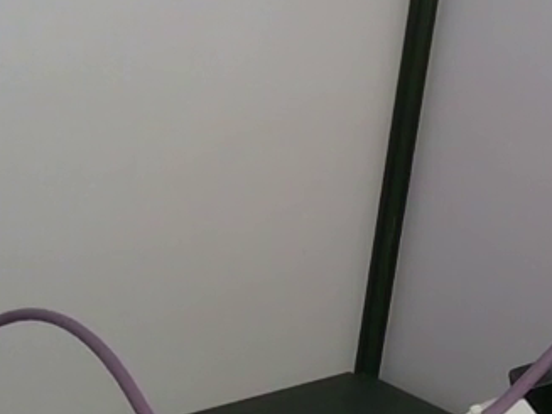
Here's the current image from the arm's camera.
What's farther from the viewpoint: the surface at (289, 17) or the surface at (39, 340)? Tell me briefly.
The surface at (289, 17), by depth.

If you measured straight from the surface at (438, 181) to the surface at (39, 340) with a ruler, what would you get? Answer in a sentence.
That's roughly 54.9cm.

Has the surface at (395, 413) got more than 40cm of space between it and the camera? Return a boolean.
true

